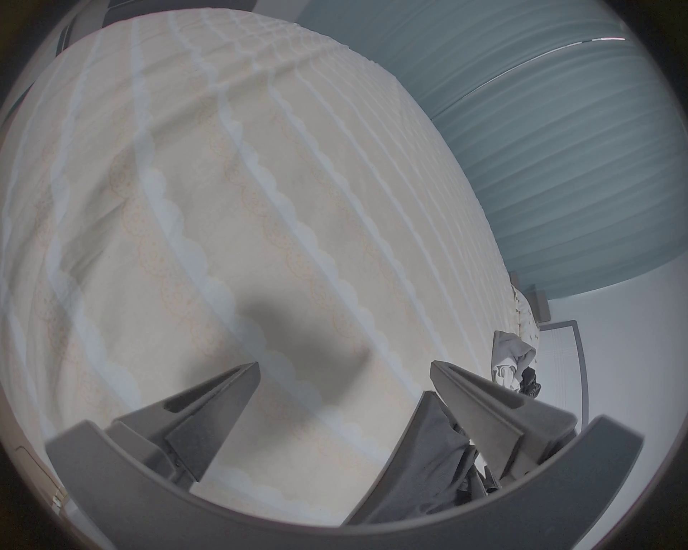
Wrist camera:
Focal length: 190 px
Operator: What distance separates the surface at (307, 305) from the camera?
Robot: 0.131 m
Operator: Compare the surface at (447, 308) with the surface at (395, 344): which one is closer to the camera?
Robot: The surface at (395, 344)
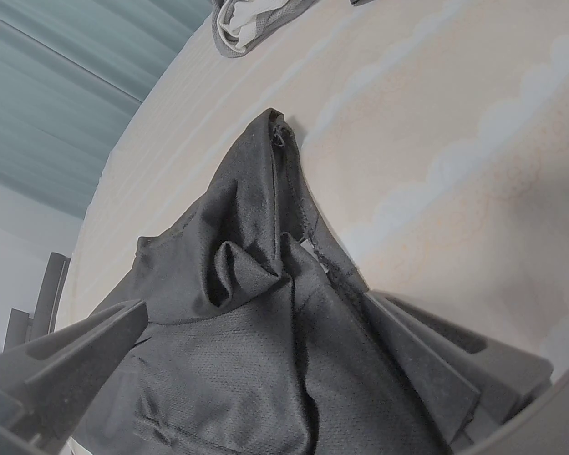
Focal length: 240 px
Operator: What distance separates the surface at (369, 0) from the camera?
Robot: 0.133 m
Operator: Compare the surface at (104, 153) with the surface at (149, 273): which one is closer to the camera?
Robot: The surface at (149, 273)
